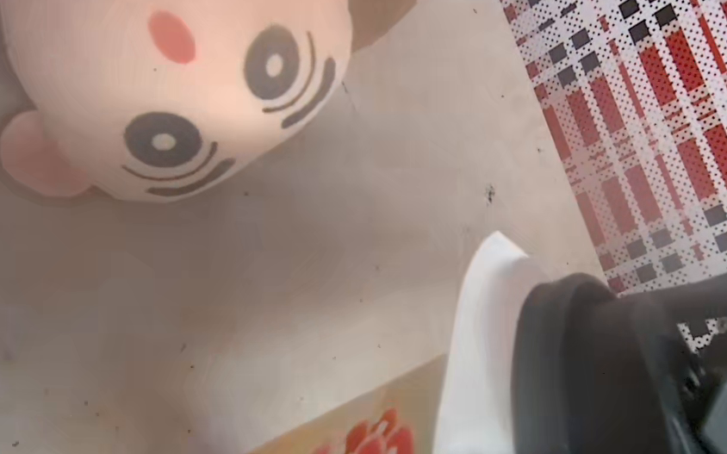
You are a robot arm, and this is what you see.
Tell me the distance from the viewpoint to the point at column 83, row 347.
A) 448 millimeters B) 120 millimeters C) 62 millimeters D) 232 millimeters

D

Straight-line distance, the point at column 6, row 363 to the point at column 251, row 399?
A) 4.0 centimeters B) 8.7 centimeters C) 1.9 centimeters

B

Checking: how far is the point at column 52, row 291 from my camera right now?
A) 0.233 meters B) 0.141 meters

A

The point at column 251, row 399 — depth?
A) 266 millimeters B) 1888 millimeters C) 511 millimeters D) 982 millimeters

A

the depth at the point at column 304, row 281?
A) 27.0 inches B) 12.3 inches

B

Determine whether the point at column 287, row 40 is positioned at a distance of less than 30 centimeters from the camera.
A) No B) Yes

B

